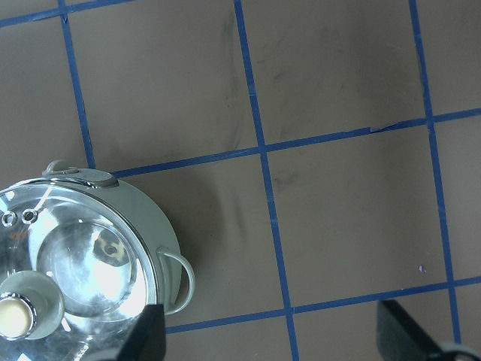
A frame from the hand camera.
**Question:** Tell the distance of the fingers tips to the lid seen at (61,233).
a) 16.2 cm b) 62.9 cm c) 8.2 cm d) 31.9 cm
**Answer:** d) 31.9 cm

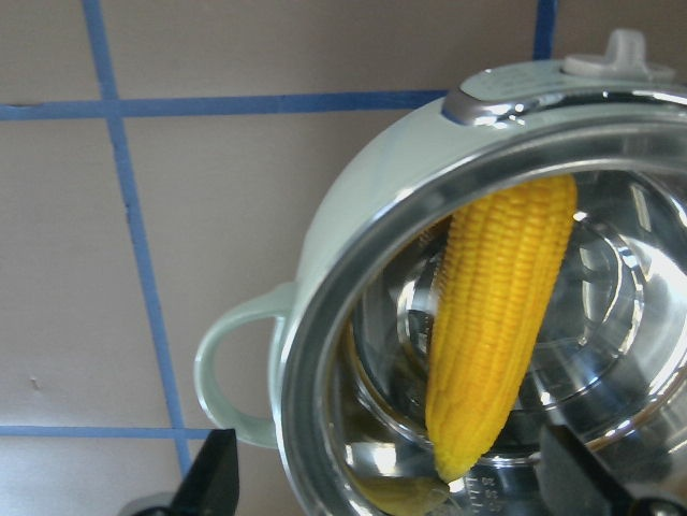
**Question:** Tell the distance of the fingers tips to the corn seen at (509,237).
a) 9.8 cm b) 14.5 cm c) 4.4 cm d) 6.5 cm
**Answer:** a) 9.8 cm

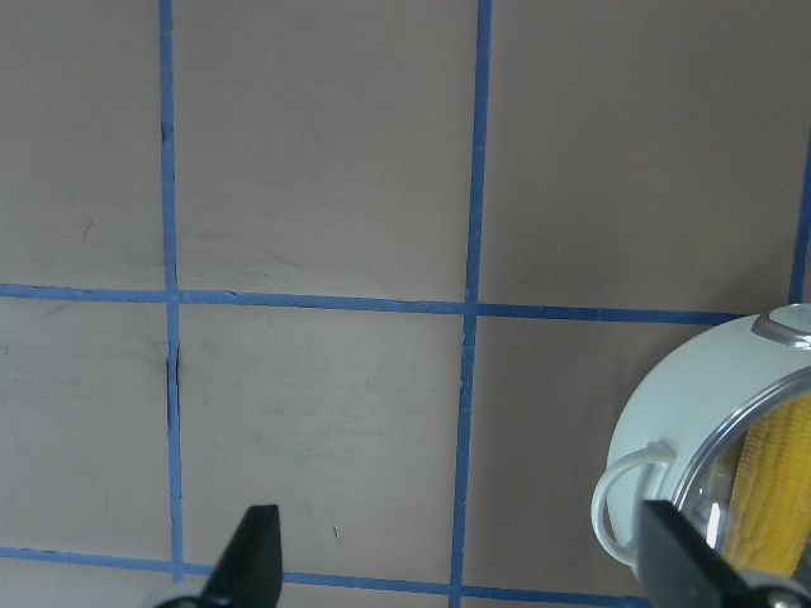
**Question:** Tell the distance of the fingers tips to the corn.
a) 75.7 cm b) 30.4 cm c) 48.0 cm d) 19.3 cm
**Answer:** b) 30.4 cm

